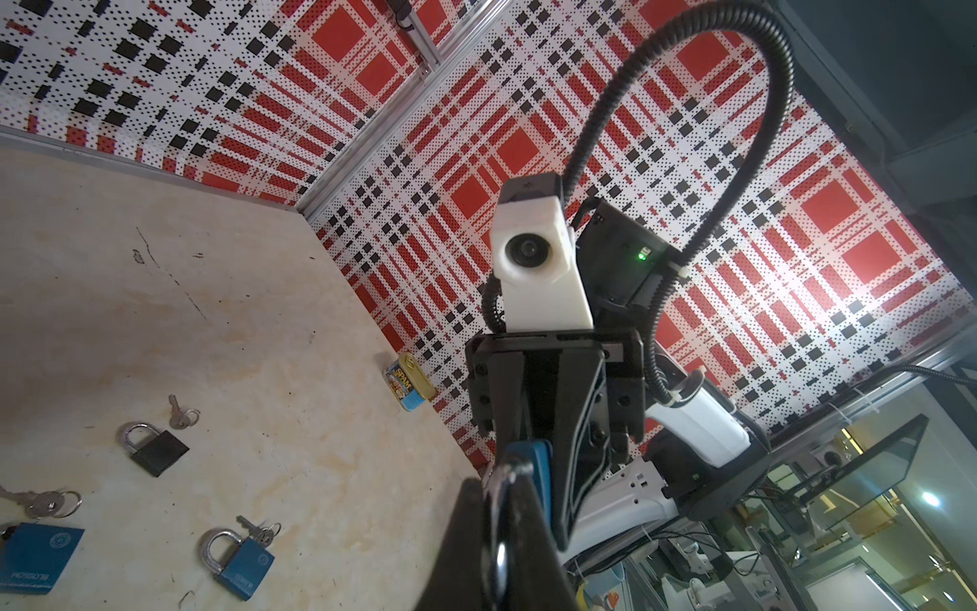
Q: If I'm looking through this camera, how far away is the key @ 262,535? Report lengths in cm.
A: I'd estimate 36.0 centimeters.
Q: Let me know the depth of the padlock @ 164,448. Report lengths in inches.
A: The camera is 13.0 inches from the padlock @ 164,448.
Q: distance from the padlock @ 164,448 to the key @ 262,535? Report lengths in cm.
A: It's about 12.6 centimeters.
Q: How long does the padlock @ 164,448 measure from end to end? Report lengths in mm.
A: Approximately 54 millimeters.
